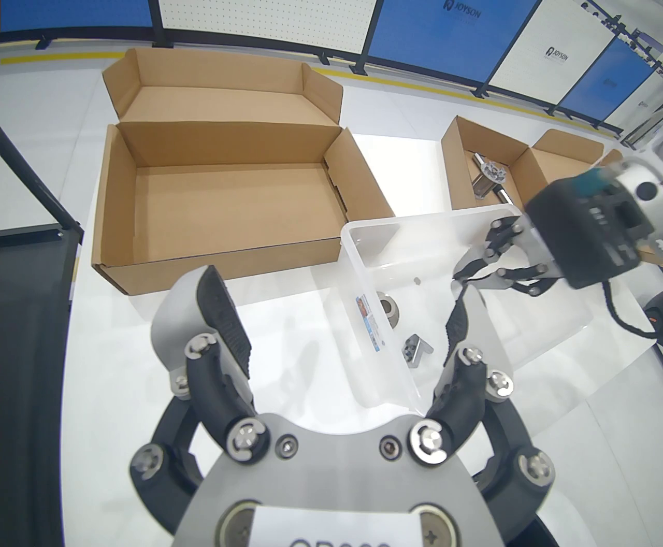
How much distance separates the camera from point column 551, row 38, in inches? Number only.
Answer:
70.8
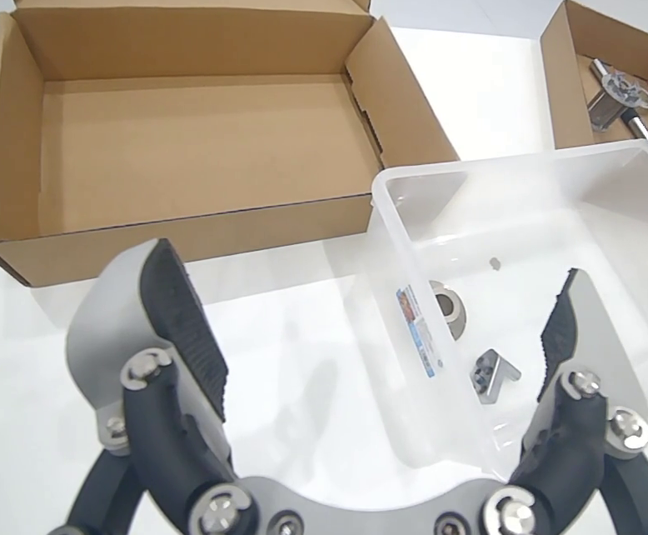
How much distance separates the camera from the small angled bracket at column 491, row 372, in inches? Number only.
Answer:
11.6
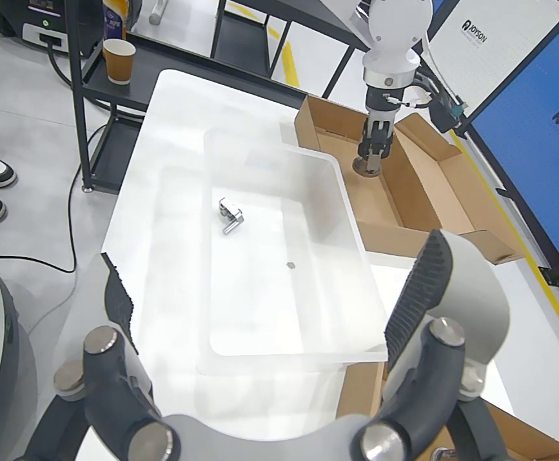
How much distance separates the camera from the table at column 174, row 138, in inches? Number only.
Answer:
18.3
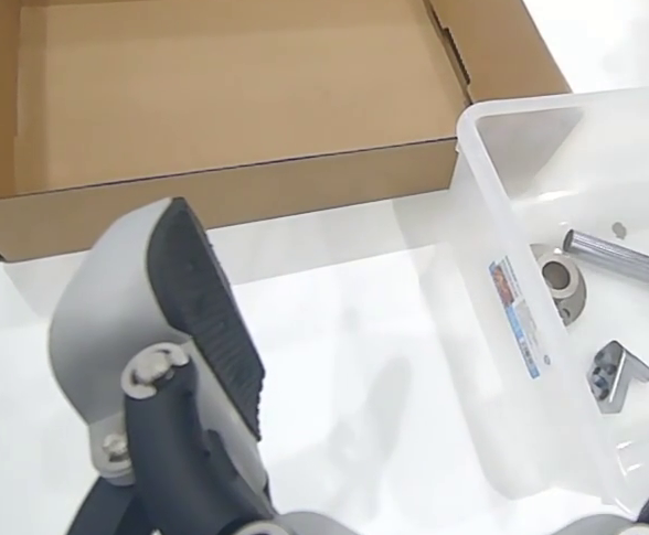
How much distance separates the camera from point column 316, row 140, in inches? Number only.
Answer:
13.7
